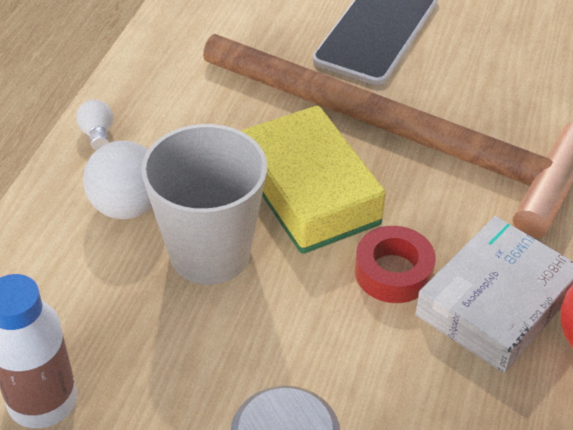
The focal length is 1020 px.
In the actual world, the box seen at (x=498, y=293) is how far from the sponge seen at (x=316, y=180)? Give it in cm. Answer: Around 15.4 cm.
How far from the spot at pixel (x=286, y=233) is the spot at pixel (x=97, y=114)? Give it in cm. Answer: Around 17.9 cm.
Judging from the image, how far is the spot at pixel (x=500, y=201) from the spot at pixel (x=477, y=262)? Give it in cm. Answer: Around 9.4 cm.
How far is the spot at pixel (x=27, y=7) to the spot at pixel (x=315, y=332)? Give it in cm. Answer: Around 174.7 cm.
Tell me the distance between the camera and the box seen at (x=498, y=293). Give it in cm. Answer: Around 68.0 cm.
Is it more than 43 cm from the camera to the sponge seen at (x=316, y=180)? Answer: Yes.
